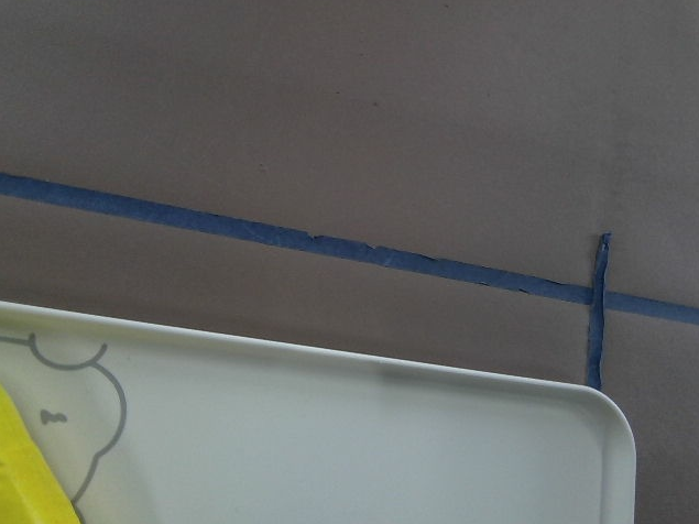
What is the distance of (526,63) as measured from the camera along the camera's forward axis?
301 mm

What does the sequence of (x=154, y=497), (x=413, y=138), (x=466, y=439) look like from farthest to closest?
(x=413, y=138), (x=466, y=439), (x=154, y=497)

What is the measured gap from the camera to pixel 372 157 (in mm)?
270

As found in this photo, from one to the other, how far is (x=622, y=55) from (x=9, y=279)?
14.16 inches

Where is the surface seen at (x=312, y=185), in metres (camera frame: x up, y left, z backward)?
(0.039, 0.019, -0.260)

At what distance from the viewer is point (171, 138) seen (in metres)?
0.247

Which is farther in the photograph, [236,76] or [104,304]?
[236,76]

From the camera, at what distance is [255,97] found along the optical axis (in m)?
0.260

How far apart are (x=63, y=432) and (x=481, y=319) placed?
0.202 m

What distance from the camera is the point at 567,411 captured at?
26.9cm

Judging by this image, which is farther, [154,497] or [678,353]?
[678,353]

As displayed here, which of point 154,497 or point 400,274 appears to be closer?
point 154,497

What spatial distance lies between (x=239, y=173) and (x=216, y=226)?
0.029 meters

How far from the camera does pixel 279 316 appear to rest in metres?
0.245

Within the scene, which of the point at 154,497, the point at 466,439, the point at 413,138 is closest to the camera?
the point at 154,497

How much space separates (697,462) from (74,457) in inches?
12.65

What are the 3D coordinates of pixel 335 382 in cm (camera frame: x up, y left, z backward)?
(-5.8, 0.7, -24.5)

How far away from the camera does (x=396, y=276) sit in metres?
0.262

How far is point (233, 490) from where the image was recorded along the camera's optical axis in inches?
8.94

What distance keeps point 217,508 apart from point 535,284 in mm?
194

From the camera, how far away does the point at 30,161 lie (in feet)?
0.758

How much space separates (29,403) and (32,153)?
0.110 metres

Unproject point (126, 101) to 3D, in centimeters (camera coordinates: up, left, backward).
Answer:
(7.7, 10.7, -24.5)
